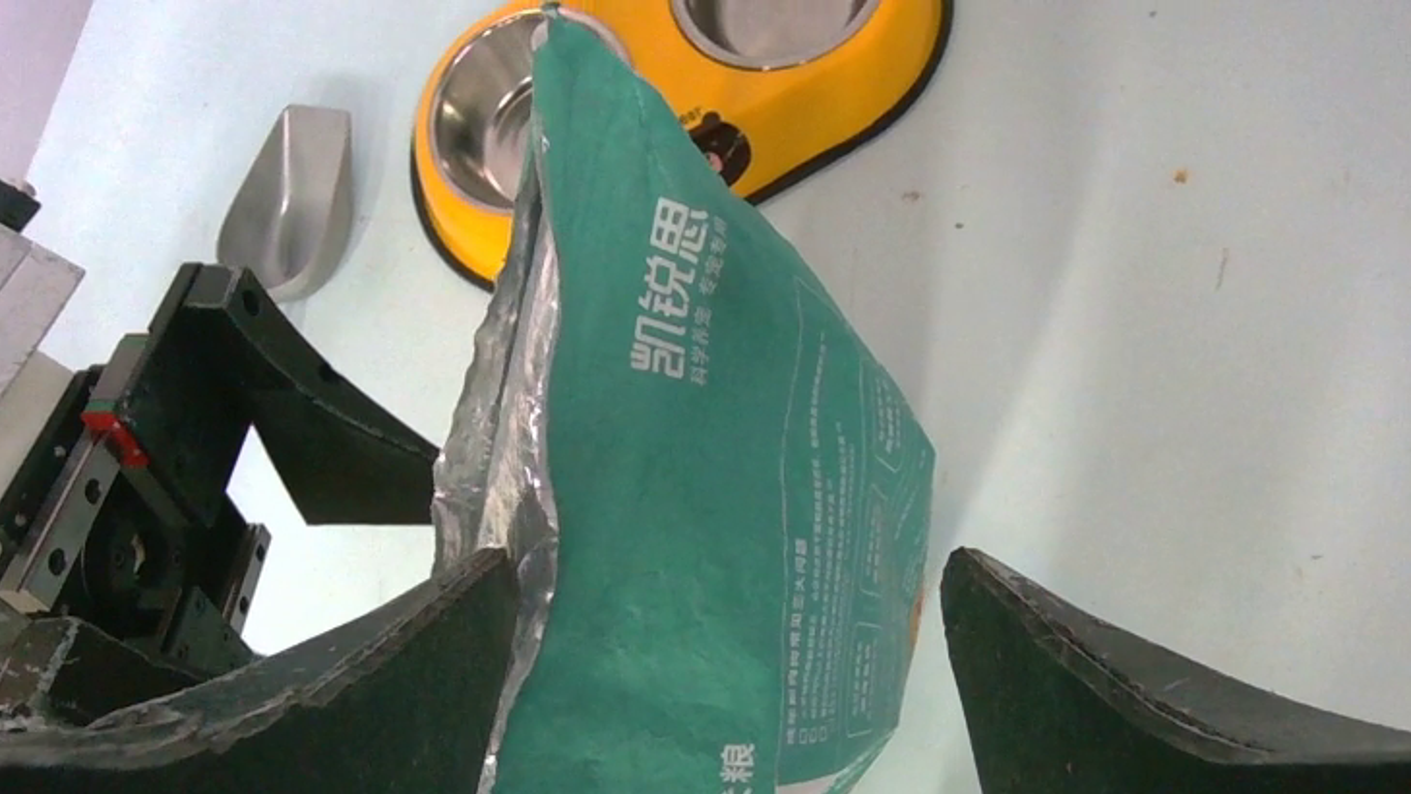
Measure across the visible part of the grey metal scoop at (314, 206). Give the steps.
Actual size: about 8.0 cm
Edges: (249, 174), (351, 225)
Apparent size = sqrt((351 - 249)^2 + (225 - 174)^2) = 114 px
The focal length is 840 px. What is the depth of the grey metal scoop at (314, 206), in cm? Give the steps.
Distance = focal length * actual size / apparent size = 840 * 8.0 / 114 = 58.9 cm
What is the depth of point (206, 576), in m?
0.251
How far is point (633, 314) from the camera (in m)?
0.169
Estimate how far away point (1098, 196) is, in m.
0.483
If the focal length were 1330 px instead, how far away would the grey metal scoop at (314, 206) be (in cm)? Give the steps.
Distance = focal length * actual size / apparent size = 1330 * 8.0 / 114 = 93.3 cm
